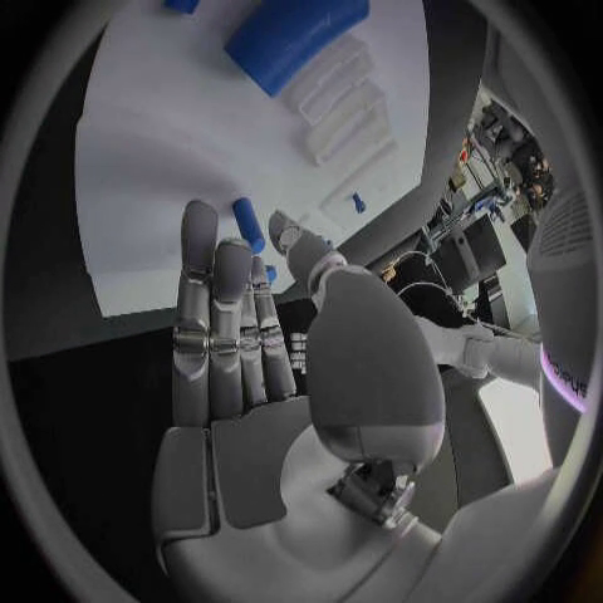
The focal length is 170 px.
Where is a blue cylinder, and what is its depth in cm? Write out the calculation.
Location: (250, 229)
Endpoints: (239, 198), (258, 253)
Size in pixels = √((258 - 239)² + (253 - 198)²) = 58 px
Physical size ≈ 4.2 cm
Depth = focal length · physical size / size in pixels = 170 · 4.2 / 58 = 12.3 cm
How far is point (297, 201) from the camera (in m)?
0.174
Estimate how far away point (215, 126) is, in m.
0.074
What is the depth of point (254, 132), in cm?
9.0
